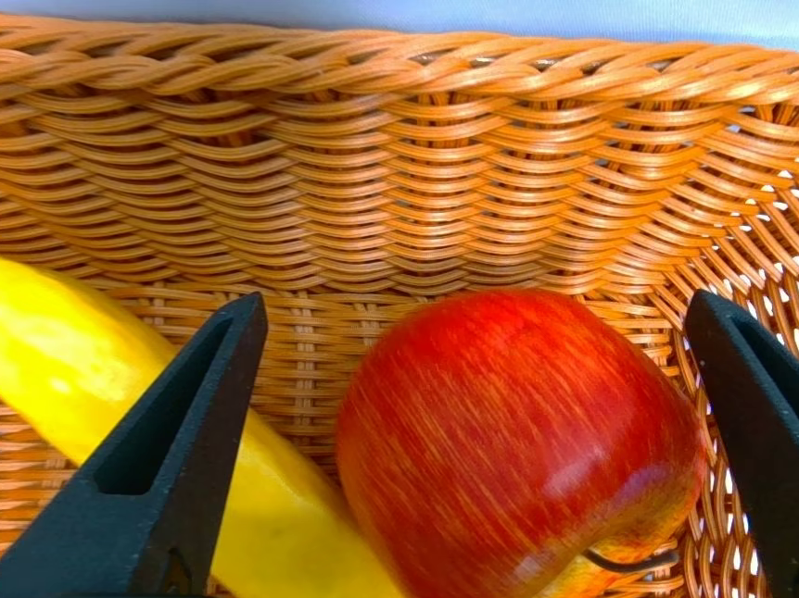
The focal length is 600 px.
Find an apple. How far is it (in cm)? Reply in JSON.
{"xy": [522, 445], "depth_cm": 11.6}
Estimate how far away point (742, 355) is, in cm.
10.1
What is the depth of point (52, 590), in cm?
6.3
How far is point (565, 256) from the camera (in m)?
0.179
